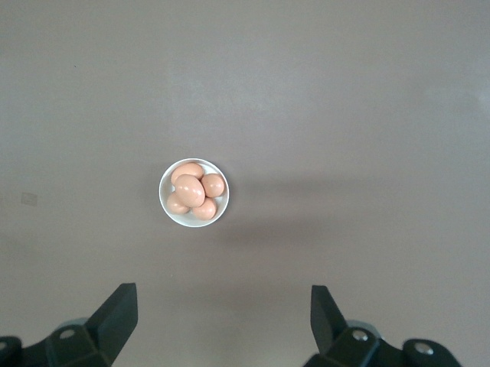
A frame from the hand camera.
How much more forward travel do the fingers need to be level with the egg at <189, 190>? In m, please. Roughly 0.333 metres.
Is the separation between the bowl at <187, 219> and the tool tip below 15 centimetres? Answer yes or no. no
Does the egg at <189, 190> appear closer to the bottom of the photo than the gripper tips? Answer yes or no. No.
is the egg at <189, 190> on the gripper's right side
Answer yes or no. no
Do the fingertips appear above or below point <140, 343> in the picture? Above.
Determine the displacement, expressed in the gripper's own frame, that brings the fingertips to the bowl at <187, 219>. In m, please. Left 0.089 metres, down 0.042 metres and forward 0.351 metres.
